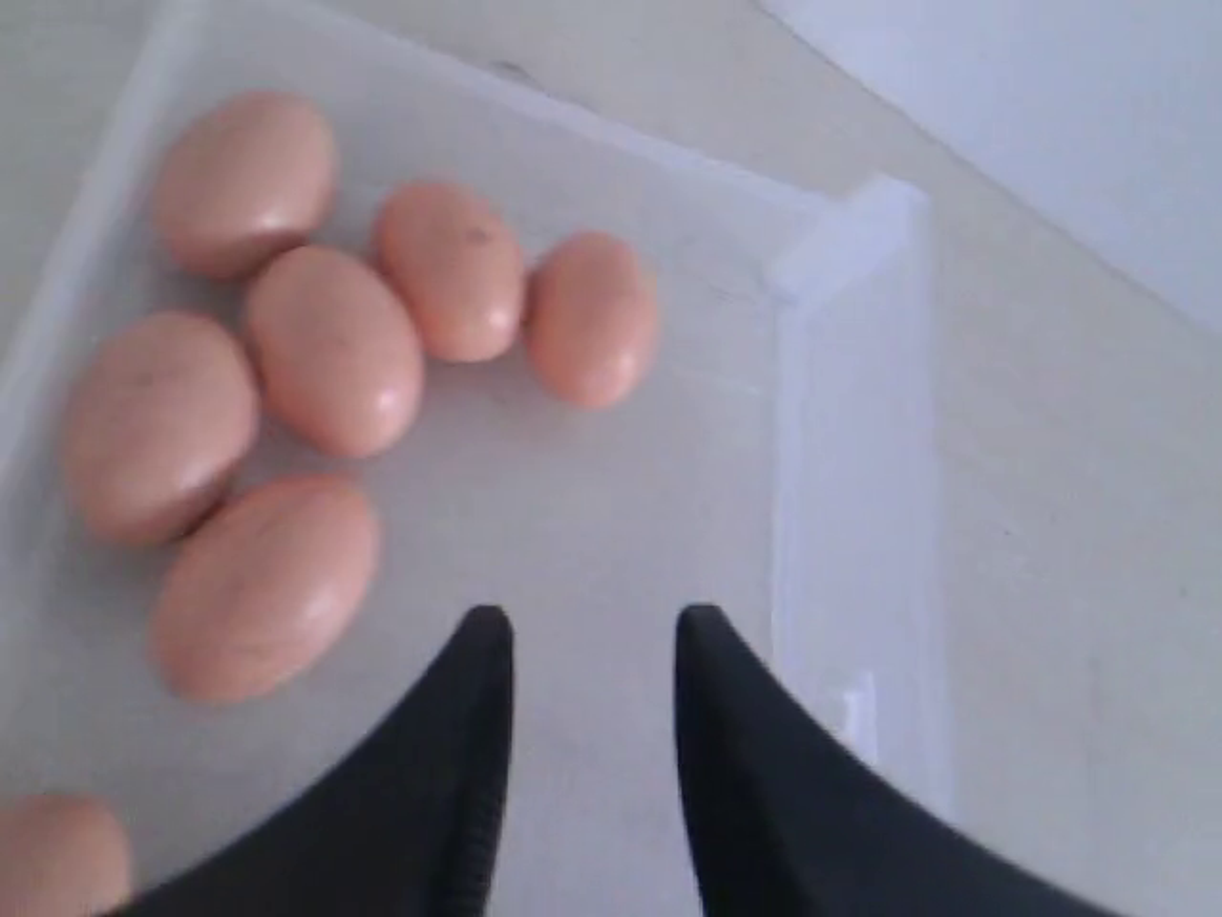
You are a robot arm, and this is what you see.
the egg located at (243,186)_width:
5.6 cm.
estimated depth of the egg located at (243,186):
24.9 cm.
